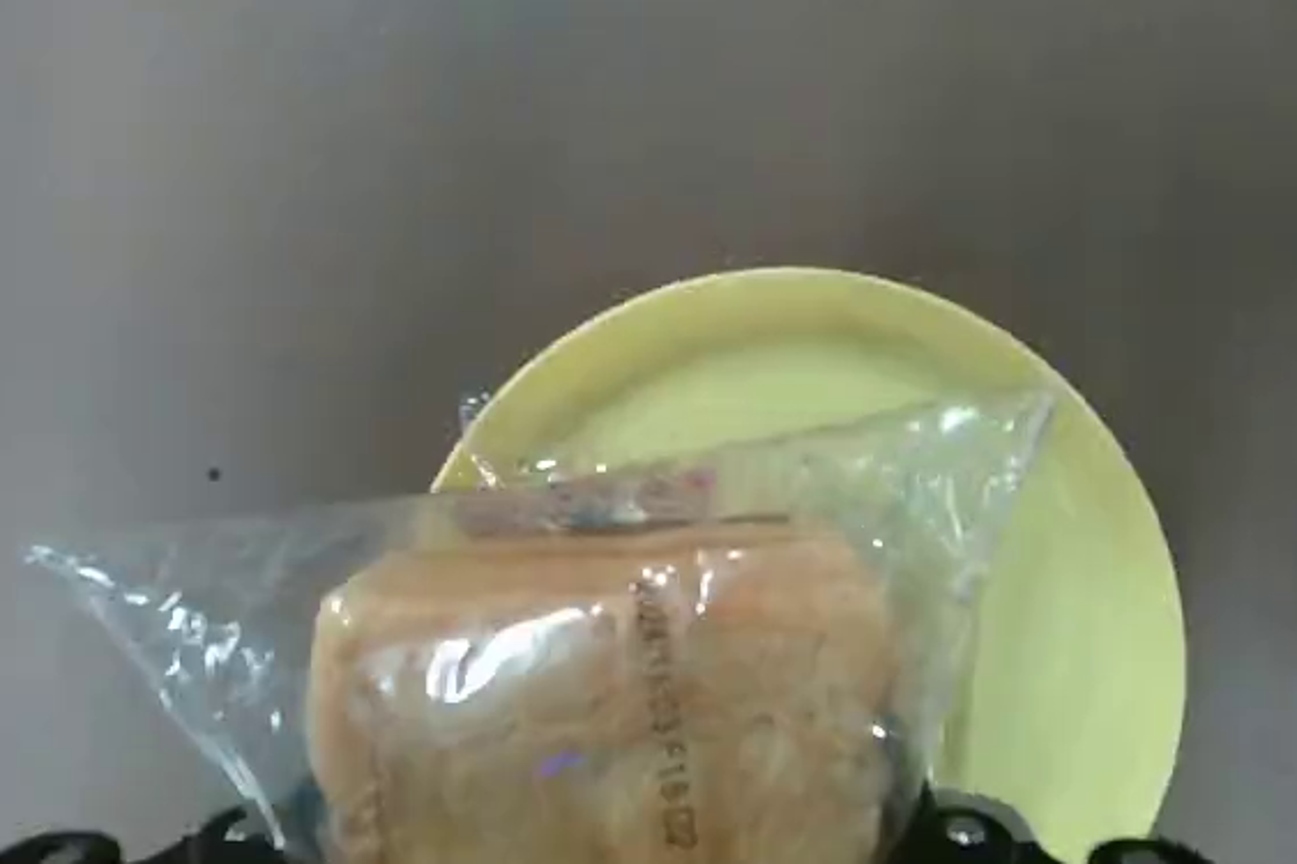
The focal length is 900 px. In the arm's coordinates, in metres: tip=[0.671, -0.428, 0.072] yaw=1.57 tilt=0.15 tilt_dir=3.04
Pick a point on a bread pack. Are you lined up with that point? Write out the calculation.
Bread pack: pixel (609, 708)
Where the gripper would land: (636, 719)
Offset right in the picture ≈ -0.001 m
Offset up in the picture ≈ 0.013 m
Picture right, in the arm's axes = (cos(yaw), sin(yaw)) = (cos(1.57), sin(1.57)) = (0.001, 1.000)
Picture up, in the arm's axes = (-sin(yaw), cos(yaw)) = (-1.000, 0.001)
Move = offset right × picture right + offset up × picture up = -0.001 × (0.001, 1.000) + 0.013 × (-1.000, 0.001) = (-0.013, -0.001) m
New position = tip + move = (0.671, -0.428) + (-0.013, -0.001) = (0.658, -0.429) m
Distance to move = √((-0.013)² + (-0.001)²) = 0.013 m
Lined up (within 0.02 m)? 0.013 < 0.02, so yes
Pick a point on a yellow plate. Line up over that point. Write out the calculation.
Yellow plate: pixel (1047, 623)
Where the gripper would land: (636, 719)
Offset right in the picture ≈ 0.099 m
Offset up in the picture ≈ 0.003 m
Picture right, in the arm's axes = (cos(yaw), sin(yaw)) = (cos(1.57), sin(1.57)) = (0.001, 1.000)
Picture up, in the arm's axes = (-sin(yaw), cos(yaw)) = (-1.000, 0.001)
Move = offset right × picture right + offset up × picture up = 0.099 × (0.001, 1.000) + 0.003 × (-1.000, 0.001) = (-0.003, 0.099) m
New position = tip + move = (0.671, -0.428) + (-0.003, 0.099) = (0.668, -0.329) m
Distance to move = √((-0.003)² + 0.099²) = 0.099 m
Already lined up (within 0.02 m)? 0.099 ≥ 0.02, so no
